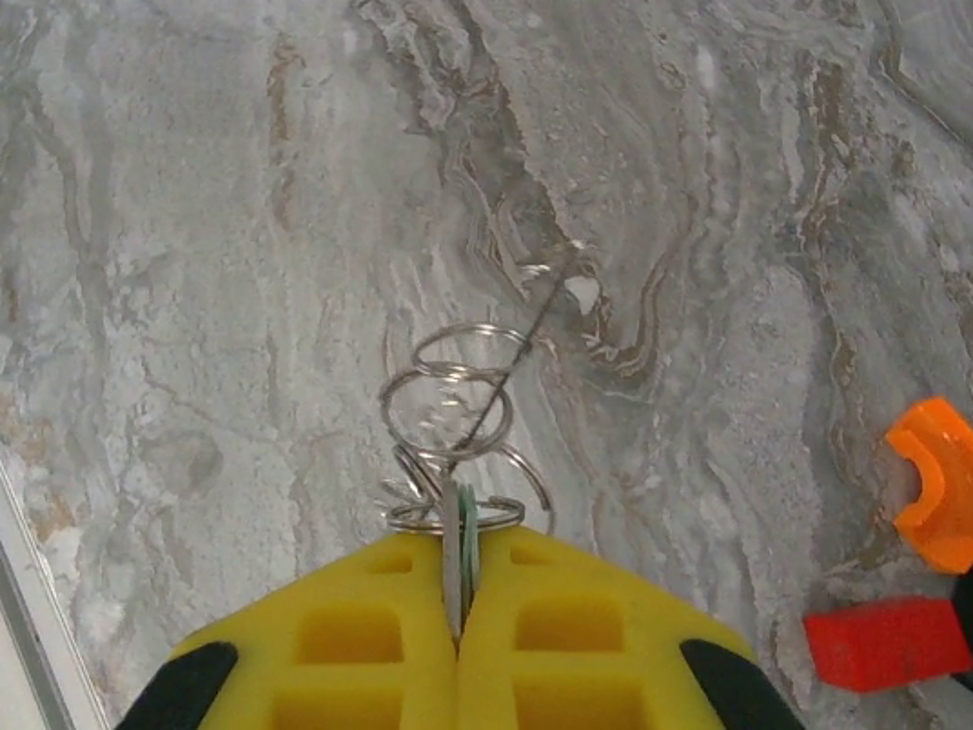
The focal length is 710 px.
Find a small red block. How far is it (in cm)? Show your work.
Location: (888, 643)
Endpoints: (813, 659), (961, 628)
Size in the image = √((961 − 813)² + (659 − 628)²) = 151 px
Actual size ≈ 6.6 cm
Depth = focal length × actual size / size in the image = 710 × 6.6 / 151 = 31.0 cm
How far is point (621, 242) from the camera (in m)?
0.399
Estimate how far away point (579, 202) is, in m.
0.403
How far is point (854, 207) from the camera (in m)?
0.428
